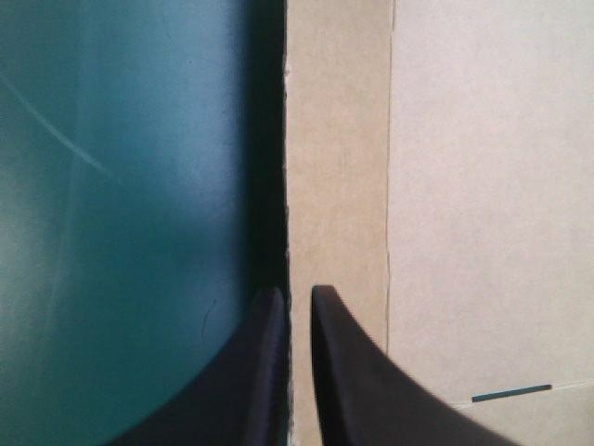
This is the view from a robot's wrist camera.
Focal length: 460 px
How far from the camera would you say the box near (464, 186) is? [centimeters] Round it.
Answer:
I'd say 28cm.
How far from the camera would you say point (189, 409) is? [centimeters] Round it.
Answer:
I'd say 7cm.
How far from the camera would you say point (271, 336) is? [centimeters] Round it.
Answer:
I'd say 9cm.
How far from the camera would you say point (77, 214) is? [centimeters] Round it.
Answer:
I'd say 22cm.
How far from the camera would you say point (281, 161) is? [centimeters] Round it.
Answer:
I'd say 25cm.
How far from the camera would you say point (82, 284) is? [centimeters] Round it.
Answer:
I'd say 22cm.
